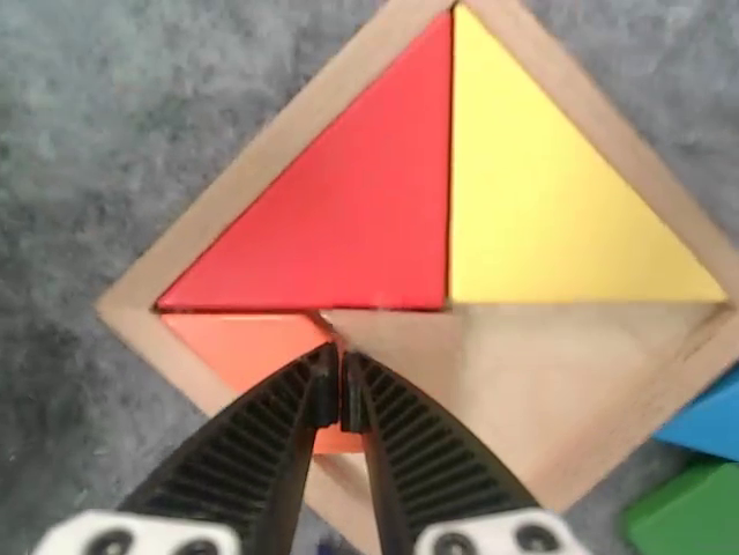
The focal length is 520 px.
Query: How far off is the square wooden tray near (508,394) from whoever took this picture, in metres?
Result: 0.138 metres.
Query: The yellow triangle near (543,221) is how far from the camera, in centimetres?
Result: The camera is 12.6 centimetres from the yellow triangle near (543,221).
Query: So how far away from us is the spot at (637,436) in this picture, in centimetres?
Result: Around 13.4 centimetres.
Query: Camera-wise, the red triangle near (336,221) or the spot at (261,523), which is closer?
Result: Looks like the spot at (261,523).
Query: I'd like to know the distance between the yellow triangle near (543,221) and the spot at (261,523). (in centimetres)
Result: ~9.0 centimetres
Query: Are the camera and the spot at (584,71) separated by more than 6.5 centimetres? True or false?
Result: true
